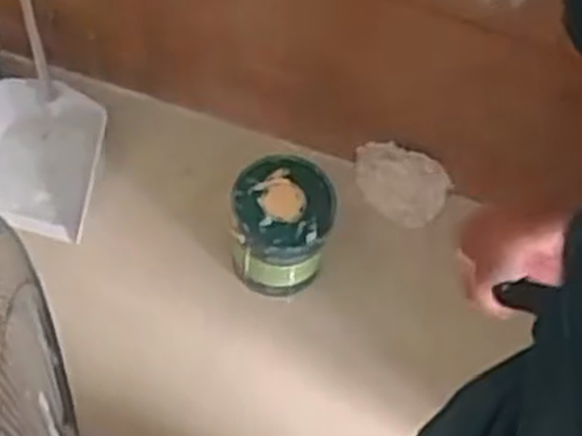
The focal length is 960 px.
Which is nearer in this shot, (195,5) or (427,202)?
(195,5)

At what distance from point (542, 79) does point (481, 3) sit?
173 millimetres

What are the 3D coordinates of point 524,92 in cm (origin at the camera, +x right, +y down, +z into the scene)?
(37.9, -20.4, 155.0)

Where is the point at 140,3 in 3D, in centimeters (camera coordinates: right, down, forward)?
(-25.2, -36.1, 161.4)

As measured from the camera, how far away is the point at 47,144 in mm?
1811

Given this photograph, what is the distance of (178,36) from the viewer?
166.2 centimetres

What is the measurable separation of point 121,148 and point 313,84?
0.434 m

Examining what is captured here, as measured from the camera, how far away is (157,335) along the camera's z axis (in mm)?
1653

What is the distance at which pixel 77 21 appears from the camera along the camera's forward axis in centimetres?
165.7

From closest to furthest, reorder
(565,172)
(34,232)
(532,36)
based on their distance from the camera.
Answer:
1. (532,36)
2. (565,172)
3. (34,232)

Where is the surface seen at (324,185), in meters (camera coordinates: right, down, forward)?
(0.058, -0.057, 1.660)

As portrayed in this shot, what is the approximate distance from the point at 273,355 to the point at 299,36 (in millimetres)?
554

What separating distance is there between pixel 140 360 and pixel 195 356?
0.094m

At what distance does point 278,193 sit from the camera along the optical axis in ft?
5.306

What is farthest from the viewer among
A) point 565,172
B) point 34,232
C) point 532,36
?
point 34,232

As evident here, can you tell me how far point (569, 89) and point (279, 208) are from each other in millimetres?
506

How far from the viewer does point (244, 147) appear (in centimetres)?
198.7

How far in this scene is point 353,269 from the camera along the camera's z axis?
1802mm

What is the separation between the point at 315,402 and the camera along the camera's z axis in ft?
5.405

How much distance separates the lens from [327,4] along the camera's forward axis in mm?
1526

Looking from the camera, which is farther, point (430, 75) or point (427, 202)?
point (427, 202)

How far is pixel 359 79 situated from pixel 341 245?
0.345 meters

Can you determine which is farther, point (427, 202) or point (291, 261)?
point (427, 202)
